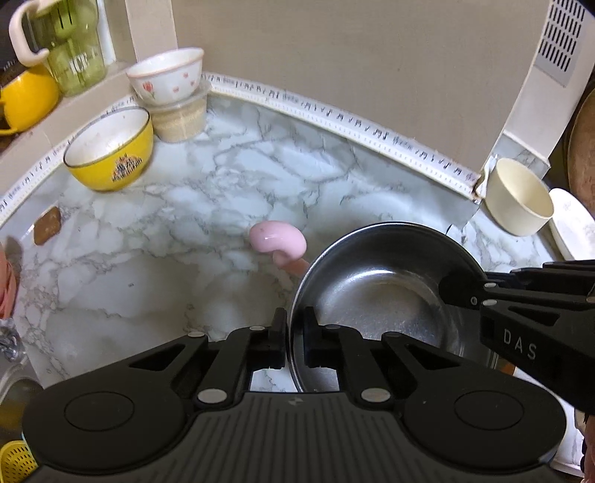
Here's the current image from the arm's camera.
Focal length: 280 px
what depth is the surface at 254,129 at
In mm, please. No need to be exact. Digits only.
386
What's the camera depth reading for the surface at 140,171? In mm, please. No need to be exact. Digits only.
320
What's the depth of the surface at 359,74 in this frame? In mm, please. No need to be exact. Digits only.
252
